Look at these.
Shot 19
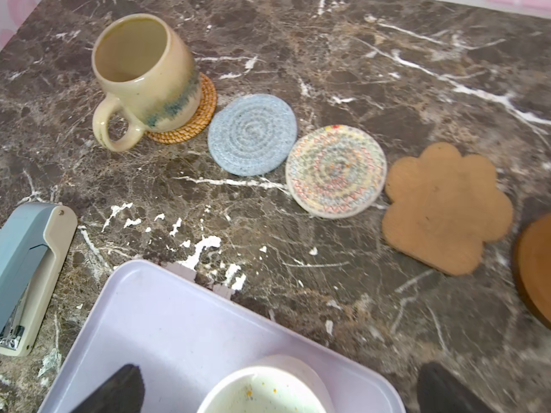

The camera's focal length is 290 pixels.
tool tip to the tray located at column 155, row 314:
24 cm.
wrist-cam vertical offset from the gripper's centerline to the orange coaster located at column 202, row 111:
Up 3 cm.
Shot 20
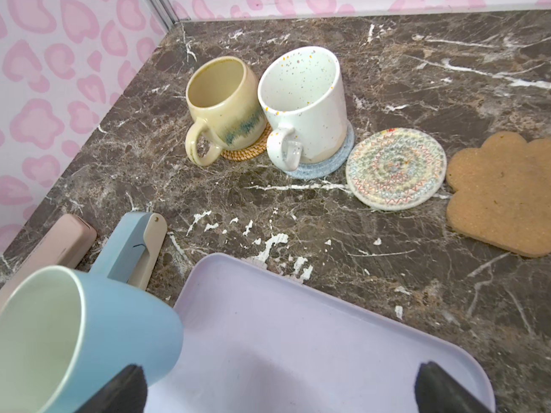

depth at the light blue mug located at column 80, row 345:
15 cm.
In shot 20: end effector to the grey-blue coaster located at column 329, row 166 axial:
28 cm.
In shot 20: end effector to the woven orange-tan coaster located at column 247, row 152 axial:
35 cm.
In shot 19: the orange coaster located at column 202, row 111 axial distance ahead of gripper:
32 cm.
